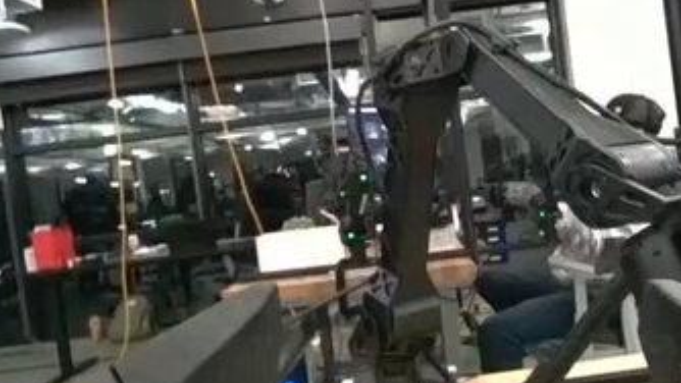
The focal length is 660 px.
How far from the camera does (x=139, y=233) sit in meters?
4.569

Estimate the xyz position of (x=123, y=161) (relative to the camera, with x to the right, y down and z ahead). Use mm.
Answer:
(-1484, -201, 4753)

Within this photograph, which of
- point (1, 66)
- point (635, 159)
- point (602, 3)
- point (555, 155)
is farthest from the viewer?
point (1, 66)

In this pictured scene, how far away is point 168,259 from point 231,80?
1.296 metres

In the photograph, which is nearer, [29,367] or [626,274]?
[626,274]

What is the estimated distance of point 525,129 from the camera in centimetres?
49.7

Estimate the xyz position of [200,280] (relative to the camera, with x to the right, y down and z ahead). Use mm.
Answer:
(-926, 602, 4575)

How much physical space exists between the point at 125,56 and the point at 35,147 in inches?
35.00

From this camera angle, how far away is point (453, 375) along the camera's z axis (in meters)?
0.765

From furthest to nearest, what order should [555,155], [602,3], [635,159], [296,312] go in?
[602,3] → [296,312] → [555,155] → [635,159]

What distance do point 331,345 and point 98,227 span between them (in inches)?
103.02

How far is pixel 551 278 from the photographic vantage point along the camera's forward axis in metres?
2.378

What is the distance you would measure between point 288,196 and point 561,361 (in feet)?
13.090

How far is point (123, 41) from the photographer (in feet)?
15.733

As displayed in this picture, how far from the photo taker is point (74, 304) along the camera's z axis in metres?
4.682

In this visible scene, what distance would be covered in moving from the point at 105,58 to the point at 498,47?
4698 millimetres

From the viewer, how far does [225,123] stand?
4706mm

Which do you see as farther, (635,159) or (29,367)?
(29,367)

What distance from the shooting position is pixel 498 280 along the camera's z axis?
2.498 m

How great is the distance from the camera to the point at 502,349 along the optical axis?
2.333m

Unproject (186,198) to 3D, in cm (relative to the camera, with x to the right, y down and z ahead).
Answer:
(-104.6, 5.3, 470.2)

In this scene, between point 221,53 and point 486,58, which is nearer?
point 486,58

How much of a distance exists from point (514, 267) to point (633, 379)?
1775 millimetres
